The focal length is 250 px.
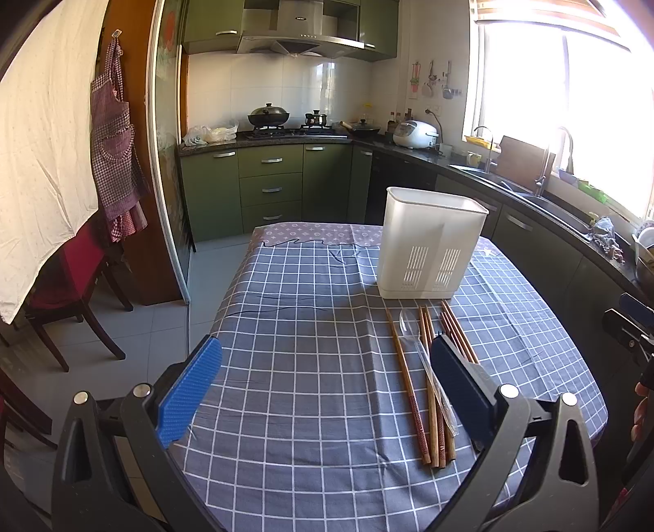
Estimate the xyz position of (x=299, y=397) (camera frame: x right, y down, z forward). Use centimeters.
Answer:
(-2.7, 13.6, 24.1)

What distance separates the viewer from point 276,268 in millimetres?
436

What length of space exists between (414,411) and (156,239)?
4.333 feet

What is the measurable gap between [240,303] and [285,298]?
0.07 meters

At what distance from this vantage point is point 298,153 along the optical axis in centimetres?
168.0

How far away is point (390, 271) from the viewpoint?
34.8 centimetres

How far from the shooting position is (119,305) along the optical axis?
123.5 cm

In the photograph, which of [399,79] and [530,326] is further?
[399,79]

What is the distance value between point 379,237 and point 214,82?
6.751 ft

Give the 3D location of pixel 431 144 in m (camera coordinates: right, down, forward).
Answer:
(0.778, -0.907, 1.570)

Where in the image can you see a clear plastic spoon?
[413, 332]

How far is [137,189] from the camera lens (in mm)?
893

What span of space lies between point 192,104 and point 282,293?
6.903 ft

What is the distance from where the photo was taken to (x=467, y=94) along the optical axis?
1.24 m

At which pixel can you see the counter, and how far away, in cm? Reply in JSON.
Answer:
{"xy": [311, 319], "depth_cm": 34.0}

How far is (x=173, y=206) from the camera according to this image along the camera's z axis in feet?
4.12

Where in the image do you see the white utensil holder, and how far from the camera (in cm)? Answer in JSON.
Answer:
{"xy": [431, 242], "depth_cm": 31.8}

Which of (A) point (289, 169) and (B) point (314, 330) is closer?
(B) point (314, 330)

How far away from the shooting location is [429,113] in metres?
1.61

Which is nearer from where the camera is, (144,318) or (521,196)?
(521,196)
